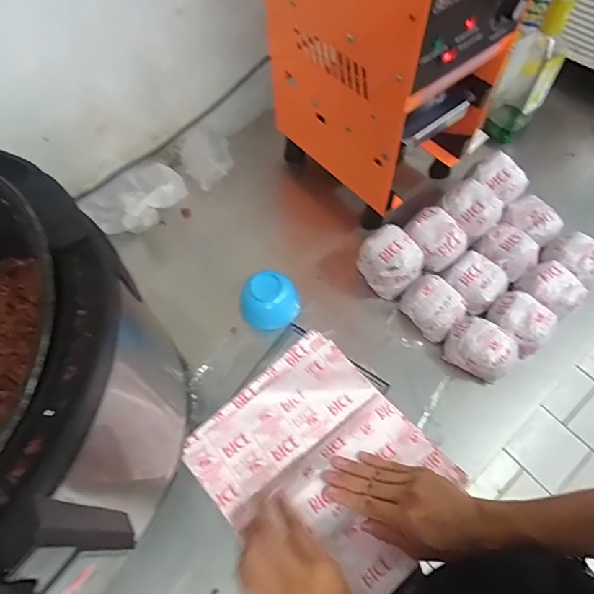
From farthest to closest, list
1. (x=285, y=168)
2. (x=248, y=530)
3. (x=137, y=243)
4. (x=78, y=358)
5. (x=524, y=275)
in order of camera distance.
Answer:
(x=285, y=168) → (x=137, y=243) → (x=524, y=275) → (x=248, y=530) → (x=78, y=358)

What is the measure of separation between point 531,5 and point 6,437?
0.864m

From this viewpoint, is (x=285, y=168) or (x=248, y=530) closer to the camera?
(x=248, y=530)

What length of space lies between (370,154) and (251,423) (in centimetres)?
39.8

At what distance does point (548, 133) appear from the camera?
906 millimetres

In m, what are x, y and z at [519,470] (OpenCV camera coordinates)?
(0.620, 0.483, 1.212)

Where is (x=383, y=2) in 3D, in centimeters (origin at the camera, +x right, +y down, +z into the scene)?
(8.5, -29.0, 42.8)

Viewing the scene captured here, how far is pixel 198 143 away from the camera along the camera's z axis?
2.365ft

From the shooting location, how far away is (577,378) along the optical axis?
4.229 feet

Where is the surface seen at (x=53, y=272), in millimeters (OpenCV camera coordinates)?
(-181, -19, 324)

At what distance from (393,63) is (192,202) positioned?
397 millimetres

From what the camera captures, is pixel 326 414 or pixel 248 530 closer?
pixel 248 530

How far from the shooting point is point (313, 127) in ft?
2.162

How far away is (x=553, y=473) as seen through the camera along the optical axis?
1.199 metres

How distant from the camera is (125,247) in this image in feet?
2.326

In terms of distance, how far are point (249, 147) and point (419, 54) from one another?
38.1 centimetres

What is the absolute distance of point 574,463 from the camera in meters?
1.200

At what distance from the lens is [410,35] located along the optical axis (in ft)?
1.410

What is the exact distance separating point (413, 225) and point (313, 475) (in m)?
0.357

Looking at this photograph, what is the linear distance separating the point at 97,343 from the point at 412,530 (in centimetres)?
35.7

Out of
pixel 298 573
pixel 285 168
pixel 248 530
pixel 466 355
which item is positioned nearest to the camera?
pixel 298 573

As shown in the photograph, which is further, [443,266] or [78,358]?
[443,266]

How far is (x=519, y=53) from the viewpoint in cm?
72.4
